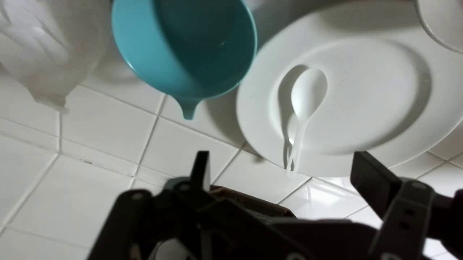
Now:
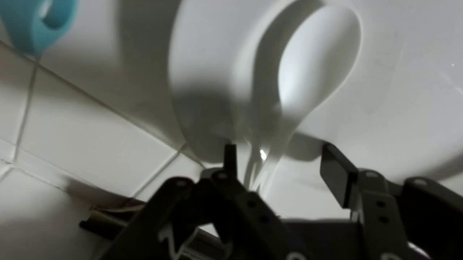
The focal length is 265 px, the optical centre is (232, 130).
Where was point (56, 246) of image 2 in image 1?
hidden
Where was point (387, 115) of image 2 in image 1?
[352, 110]
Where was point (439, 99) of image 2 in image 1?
[376, 98]
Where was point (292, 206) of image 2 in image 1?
[314, 169]
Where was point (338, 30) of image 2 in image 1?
[316, 78]
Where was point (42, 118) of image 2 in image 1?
[158, 144]
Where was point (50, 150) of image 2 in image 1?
[160, 163]
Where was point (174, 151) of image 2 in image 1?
[237, 149]
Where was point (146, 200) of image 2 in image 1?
[220, 185]
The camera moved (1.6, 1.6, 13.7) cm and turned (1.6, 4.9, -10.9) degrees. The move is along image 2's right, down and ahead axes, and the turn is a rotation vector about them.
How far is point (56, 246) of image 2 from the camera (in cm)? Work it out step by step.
Same point in image 1: hidden, so can't triangulate
Depth: about 24.3 cm
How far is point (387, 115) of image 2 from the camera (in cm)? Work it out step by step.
Same point in image 1: (352, 110)
Lens distortion: small
With the camera's turn undone = (352, 110) rotated by (-1.6, -4.9, 10.9) degrees = (327, 138)
Shift in x = 327 - 387 = -60 px
Pixels from centre = 327 - 232 = 95 px
Depth = (focal length * move right - pixels from centre * move ahead) / shift = (265 * 1.6 - 95 * 13.7) / (-60) = (424 - 1301.5) / (-60) = -877.5 / (-60) = 14.6 cm
